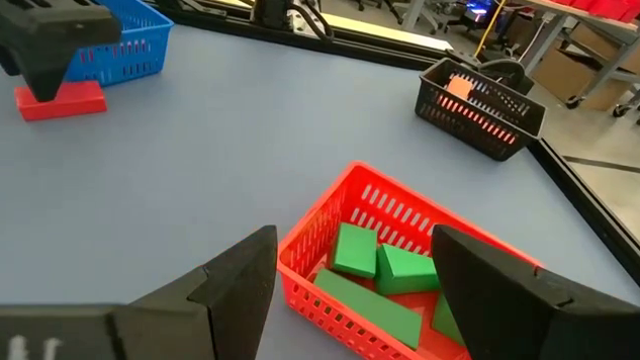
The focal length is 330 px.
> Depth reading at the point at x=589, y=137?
254.7cm
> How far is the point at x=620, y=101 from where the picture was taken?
295.6cm
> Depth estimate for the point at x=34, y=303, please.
18.1cm
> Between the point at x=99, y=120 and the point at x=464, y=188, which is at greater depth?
the point at x=464, y=188
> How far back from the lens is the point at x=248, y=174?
29.0cm
